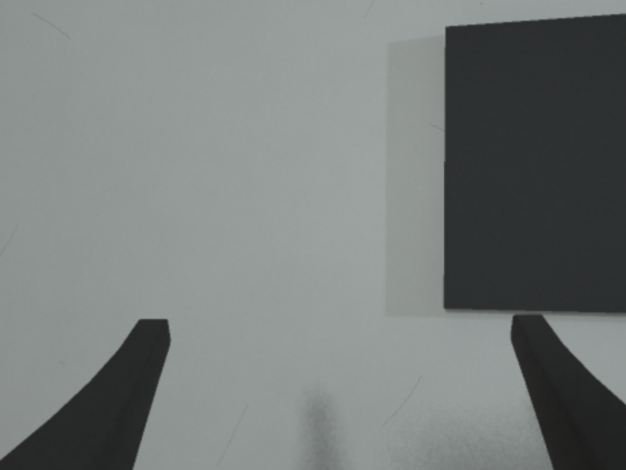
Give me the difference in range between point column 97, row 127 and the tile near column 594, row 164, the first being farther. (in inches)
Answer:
2.1
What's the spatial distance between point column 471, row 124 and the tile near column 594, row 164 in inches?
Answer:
1.6
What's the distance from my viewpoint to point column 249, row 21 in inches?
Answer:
10.0
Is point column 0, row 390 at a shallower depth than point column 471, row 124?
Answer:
No
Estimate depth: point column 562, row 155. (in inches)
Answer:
8.5
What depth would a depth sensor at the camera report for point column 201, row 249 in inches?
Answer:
10.0
